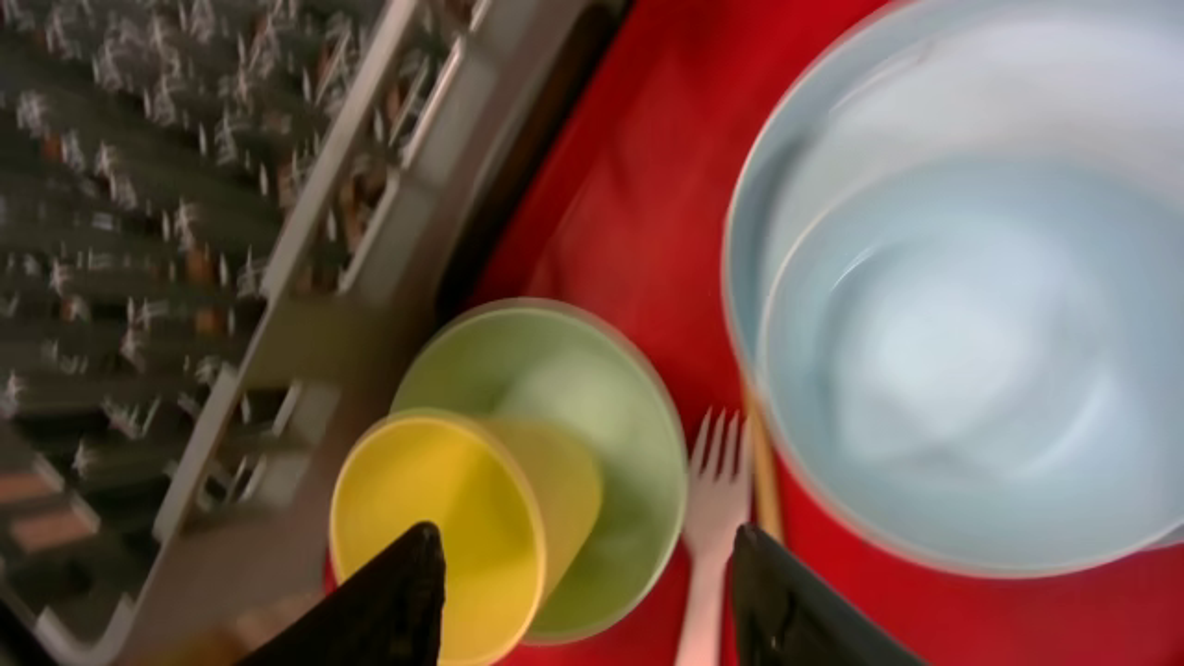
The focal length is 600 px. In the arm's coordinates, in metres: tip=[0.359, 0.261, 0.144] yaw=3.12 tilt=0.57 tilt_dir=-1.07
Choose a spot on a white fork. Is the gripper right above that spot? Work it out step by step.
White fork: pixel (722, 481)
Going straight down, the gripper lands at: (702, 441)
Error right in the image ≈ 0.007 m
Error up in the image ≈ -0.015 m
Image right, in the arm's axes = (cos(yaw), sin(yaw)) = (cos(3.12), sin(3.12)) = (-1.000, 0.022)
Image up, in the arm's axes = (-sin(yaw), cos(yaw)) = (-0.022, -1.000)
Move = error right × image right + error up × image up = 0.007 × (-1.000, 0.022) + (-0.015) × (-0.022, -1.000) = (-0.007, 0.015) m
Goal = tip + move = (0.359, 0.261) + (-0.007, 0.015) = (0.352, 0.276) m
Length of the move = √((-0.007)² + 0.015²) = 0.017 m
Lined up (within 0.02 m)? 0.017 < 0.02, so yes
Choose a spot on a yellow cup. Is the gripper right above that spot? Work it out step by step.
Yellow cup: pixel (531, 483)
Going straight down, the gripper lands at: (702, 441)
Error right in the image ≈ -0.039 m
Error up in the image ≈ -0.004 m
Image right, in the arm's axes = (cos(yaw), sin(yaw)) = (cos(3.12), sin(3.12)) = (-1.000, 0.022)
Image up, in the arm's axes = (-sin(yaw), cos(yaw)) = (-0.022, -1.000)
Move = error right × image right + error up × image up = -0.039 × (-1.000, 0.022) + (-0.004) × (-0.022, -1.000) = (0.039, 0.003) m
Goal = tip + move = (0.359, 0.261) + (0.039, 0.003) = (0.398, 0.264) m
Length of the move = √(0.039² + 0.003²) = 0.039 m
Lined up (within 0.02 m)? 0.039 ≥ 0.02, so no
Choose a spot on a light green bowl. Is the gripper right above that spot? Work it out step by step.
Light green bowl: pixel (528, 359)
Going straight down, the gripper lands at: (702, 441)
Error right in the image ≈ -0.070 m
Error up in the image ≈ 0.032 m
Image right, in the arm's axes = (cos(yaw), sin(yaw)) = (cos(3.12), sin(3.12)) = (-1.000, 0.022)
Image up, in the arm's axes = (-sin(yaw), cos(yaw)) = (-0.022, -1.000)
Move = error right × image right + error up × image up = -0.070 × (-1.000, 0.022) + 0.032 × (-0.022, -1.000) = (0.069, -0.034) m
Goal = tip + move = (0.359, 0.261) + (0.069, -0.034) = (0.428, 0.227) m
Length of the move = √(0.069² + (-0.034)²) = 0.077 m
Lined up (within 0.02 m)? 0.077 ≥ 0.02, so no
